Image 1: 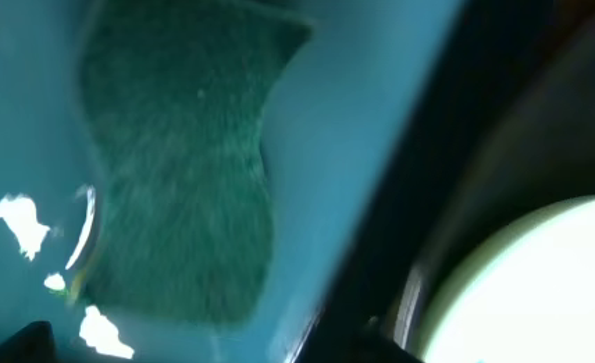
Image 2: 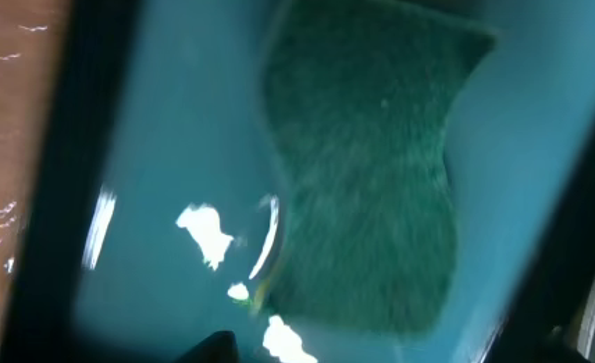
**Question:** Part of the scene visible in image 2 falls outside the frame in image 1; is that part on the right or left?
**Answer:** left

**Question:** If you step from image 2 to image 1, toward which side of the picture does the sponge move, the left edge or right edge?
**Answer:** left edge

